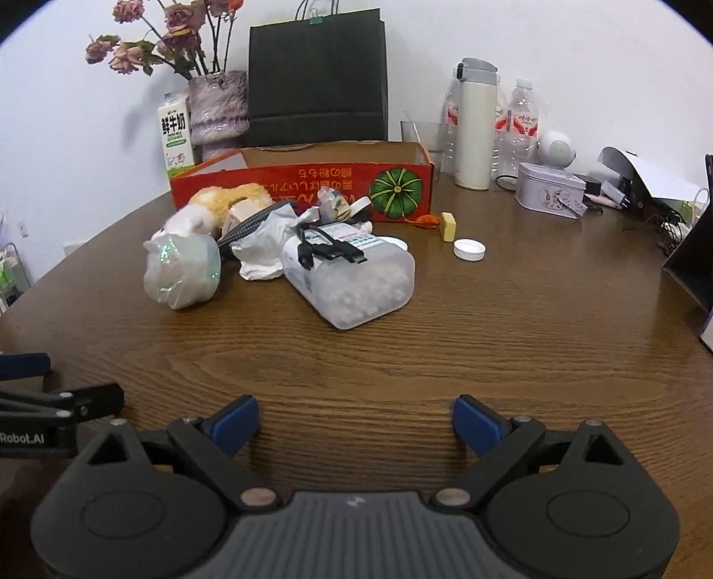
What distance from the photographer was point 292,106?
0.496 m

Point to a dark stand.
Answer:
(691, 263)

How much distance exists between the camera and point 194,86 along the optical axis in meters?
0.465

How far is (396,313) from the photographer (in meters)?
0.228

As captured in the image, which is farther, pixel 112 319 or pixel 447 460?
pixel 112 319

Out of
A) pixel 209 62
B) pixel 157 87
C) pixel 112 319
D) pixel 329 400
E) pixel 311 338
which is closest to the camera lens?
pixel 329 400

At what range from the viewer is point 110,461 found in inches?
2.46

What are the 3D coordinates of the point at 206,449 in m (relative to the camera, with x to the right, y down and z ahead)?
(-0.037, 0.031, 0.071)

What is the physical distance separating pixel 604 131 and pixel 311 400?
30.70 inches

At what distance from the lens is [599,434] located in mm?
70

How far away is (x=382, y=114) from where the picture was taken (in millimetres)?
482

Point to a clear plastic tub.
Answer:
(357, 281)

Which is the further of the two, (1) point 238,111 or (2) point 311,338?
(1) point 238,111

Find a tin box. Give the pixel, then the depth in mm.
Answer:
(551, 189), 408 mm

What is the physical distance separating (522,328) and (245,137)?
620 mm

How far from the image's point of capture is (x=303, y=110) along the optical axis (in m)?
0.499

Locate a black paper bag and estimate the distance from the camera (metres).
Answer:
[317, 76], 0.459 metres

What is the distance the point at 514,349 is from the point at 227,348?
184 millimetres

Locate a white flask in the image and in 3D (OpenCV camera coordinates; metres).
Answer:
[477, 125], at (0.190, -0.314, 0.442)

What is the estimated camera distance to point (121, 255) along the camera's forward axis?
1.122ft

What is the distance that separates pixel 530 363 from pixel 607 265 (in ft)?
0.740

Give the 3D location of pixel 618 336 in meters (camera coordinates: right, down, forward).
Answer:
(0.202, 0.012, 0.200)

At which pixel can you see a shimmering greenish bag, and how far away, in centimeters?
(183,272), 21.1 centimeters
